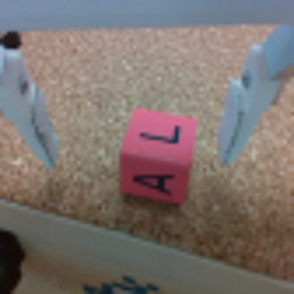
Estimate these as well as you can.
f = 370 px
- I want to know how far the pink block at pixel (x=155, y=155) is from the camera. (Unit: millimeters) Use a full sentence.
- The pink block at pixel (x=155, y=155) lies at roughly 180 millimeters from the camera.
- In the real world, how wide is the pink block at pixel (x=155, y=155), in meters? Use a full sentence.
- Edge to edge, the pink block at pixel (x=155, y=155) spans 0.03 meters.
